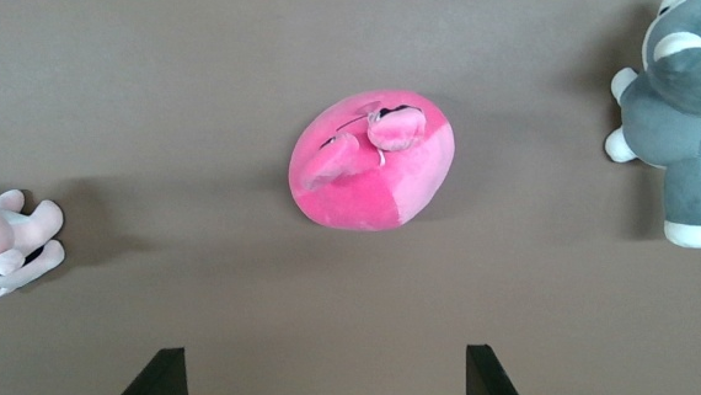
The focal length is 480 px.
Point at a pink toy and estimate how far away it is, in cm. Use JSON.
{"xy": [370, 161], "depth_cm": 44.6}
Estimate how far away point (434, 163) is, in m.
0.487
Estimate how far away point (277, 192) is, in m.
0.614
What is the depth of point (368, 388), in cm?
65.5
